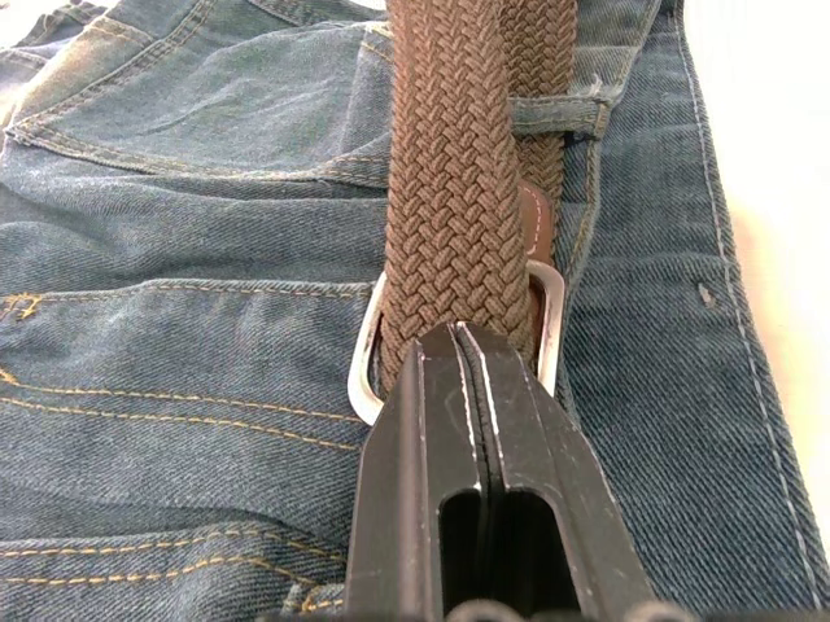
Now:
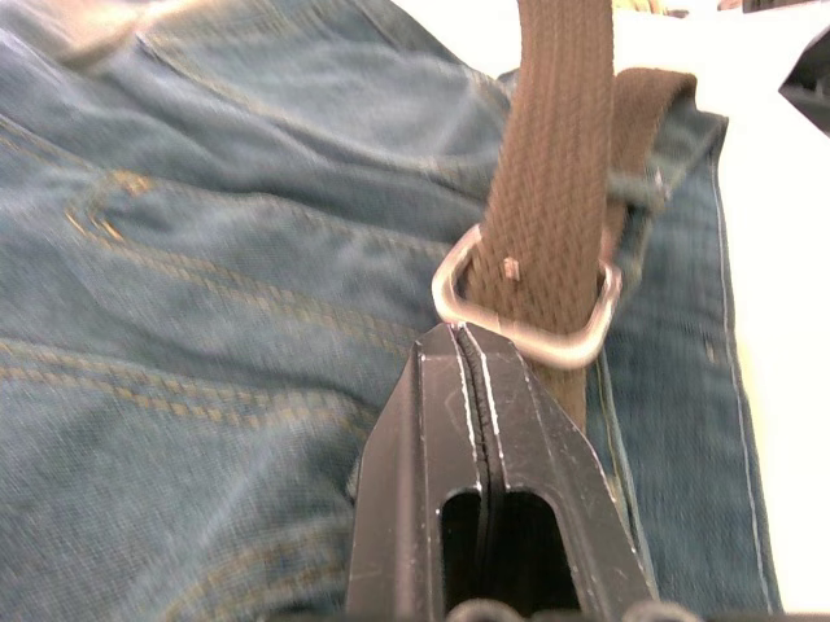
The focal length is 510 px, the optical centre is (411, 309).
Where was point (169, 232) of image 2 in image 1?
[62, 358]
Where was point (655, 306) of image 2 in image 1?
[628, 259]
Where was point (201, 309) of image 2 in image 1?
[102, 450]
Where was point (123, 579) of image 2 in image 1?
out of view
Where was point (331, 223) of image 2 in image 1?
[229, 288]
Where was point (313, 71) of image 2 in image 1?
[205, 91]
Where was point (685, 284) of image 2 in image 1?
[662, 214]
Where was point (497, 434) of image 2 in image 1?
on the gripper
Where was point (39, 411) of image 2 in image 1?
out of view
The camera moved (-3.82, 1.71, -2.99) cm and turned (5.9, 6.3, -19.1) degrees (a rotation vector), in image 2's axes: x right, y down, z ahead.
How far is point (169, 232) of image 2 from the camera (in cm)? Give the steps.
Same point in image 1: (62, 358)
Lens distortion: small
Corrected for the turn = (62, 358) rotated by (-5.9, -6.3, 19.1) degrees = (-34, 279)
Shift in x = -34 − 169 = -203 px
Pixels from centre = -34 − 411 = -445 px
Depth = (focal length × move right − pixels from centre × move ahead) / shift = (510 × (-3.82) − (-445) × (-2.99)) / (-203) = (-1948.2 − 1330.55) / (-203) = -3278.75 / (-203) = 16.2 cm
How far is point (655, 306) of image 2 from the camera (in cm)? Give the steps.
Same point in image 1: (628, 259)
Lens distortion: small
Corrected for the turn = (628, 259) rotated by (-5.9, -6.3, 19.1) degrees = (561, 374)
Shift in x = 561 − 655 = -94 px
Pixels from centre = 561 − 411 = 150 px
Depth = (focal length × move right − pixels from centre × move ahead) / shift = (510 × (-3.82) − 150 × (-2.99)) / (-94) = (-1948.2 − (-448.5)) / (-94) = -1499.7 / (-94) = 16.0 cm
